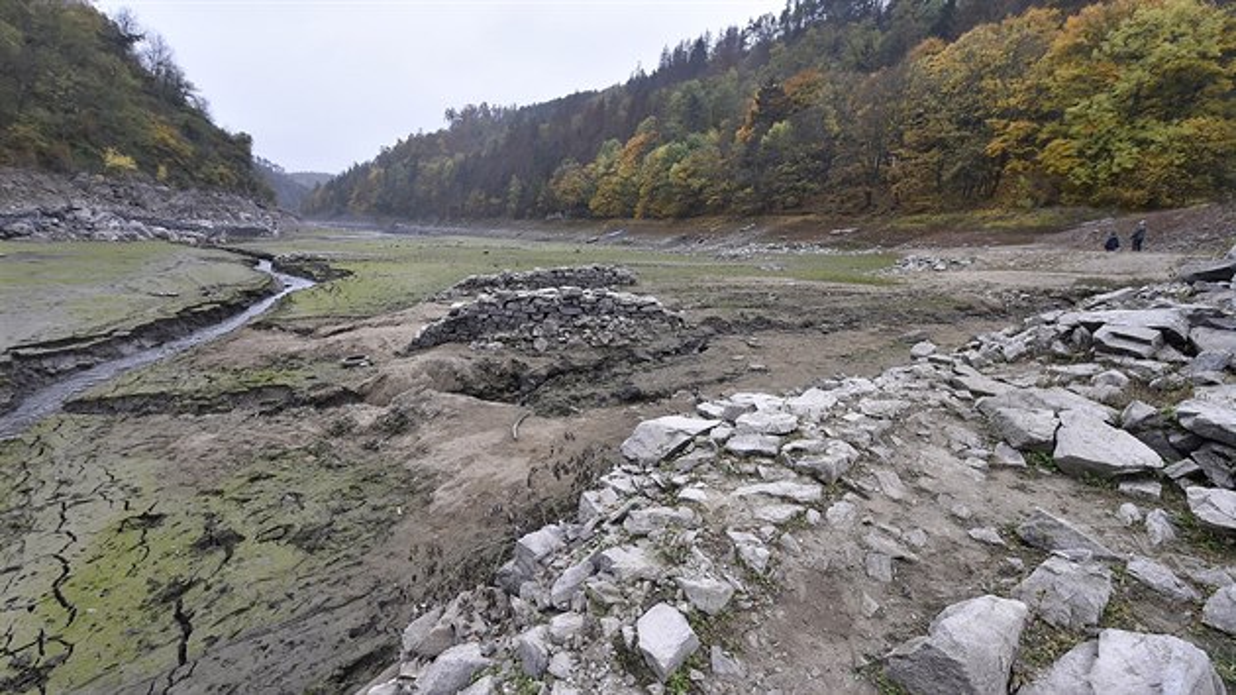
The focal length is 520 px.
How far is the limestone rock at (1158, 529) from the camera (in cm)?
375.0
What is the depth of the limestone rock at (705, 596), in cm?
313.3
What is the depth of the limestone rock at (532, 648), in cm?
289.8
